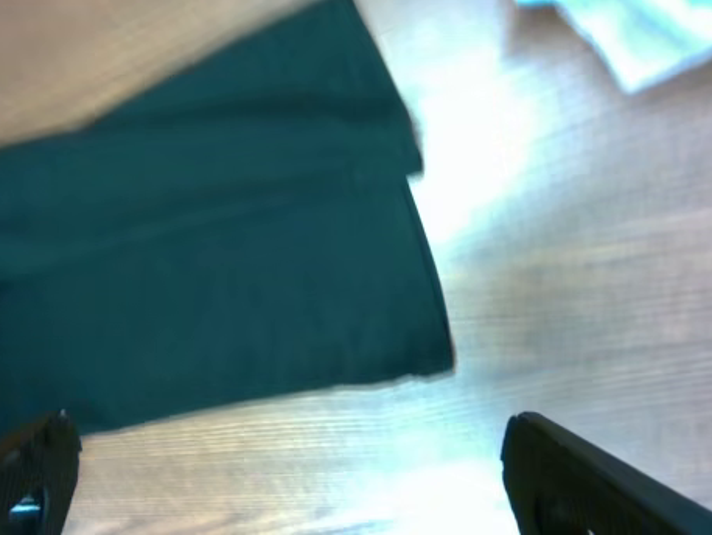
Rotate the picture 90 degrees clockwise: which edge, bottom or top, is the garment at 164,265 now closer to?
Top
Would the cloth at 686,3 be right of centre in a horizontally flipped copy of this image?
No
